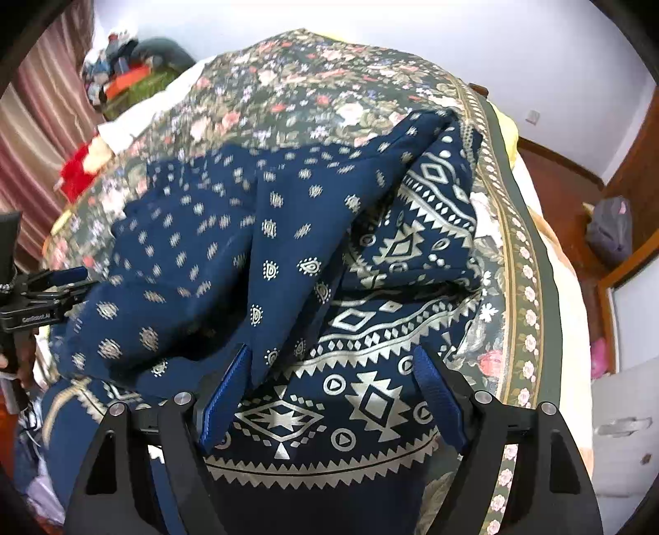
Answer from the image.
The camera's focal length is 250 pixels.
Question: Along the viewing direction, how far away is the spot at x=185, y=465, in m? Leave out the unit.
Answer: 0.043

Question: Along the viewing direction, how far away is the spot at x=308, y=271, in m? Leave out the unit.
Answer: 0.134

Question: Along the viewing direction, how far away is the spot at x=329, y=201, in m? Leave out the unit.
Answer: 0.151

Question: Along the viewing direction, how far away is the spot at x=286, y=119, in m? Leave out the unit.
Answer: 0.287

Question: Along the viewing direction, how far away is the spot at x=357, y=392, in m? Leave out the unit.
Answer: 0.125

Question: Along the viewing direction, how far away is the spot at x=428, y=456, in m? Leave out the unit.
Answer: 0.097

